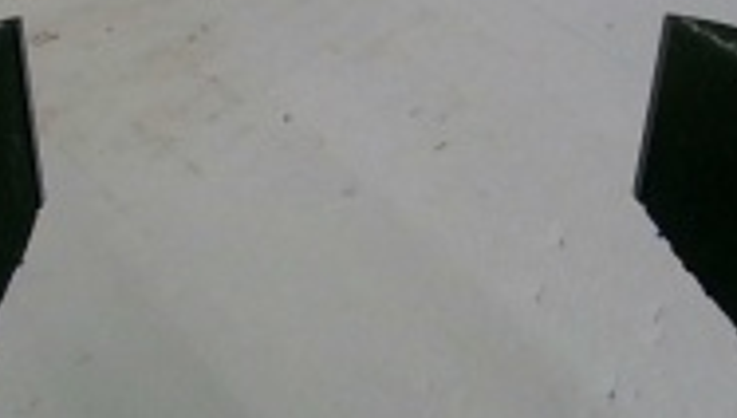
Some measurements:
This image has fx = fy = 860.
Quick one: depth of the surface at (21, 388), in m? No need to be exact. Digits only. 0.18
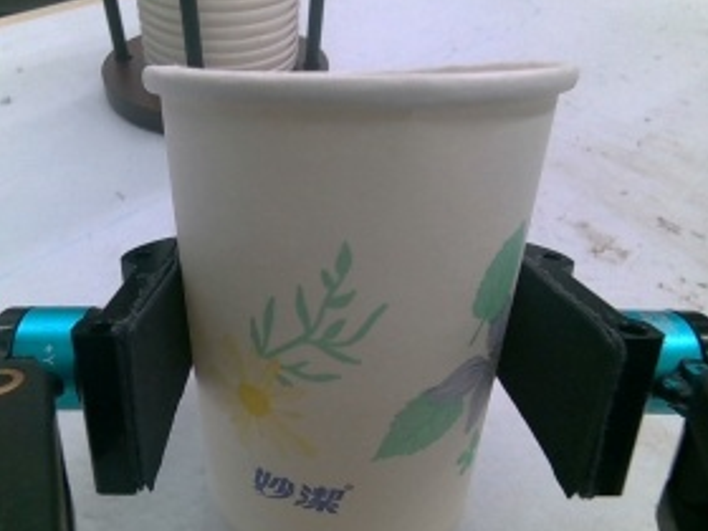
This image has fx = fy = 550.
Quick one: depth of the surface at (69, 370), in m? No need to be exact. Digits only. 0.07
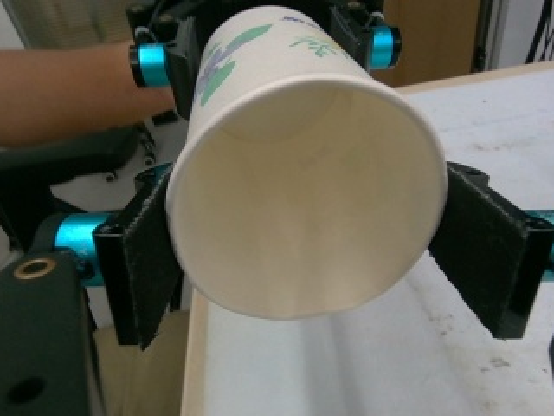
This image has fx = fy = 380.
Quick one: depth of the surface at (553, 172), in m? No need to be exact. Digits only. 0.34
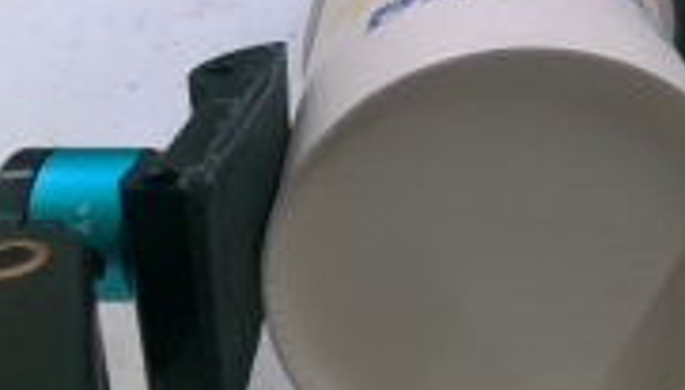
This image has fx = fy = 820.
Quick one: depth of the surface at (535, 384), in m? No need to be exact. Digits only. 0.09
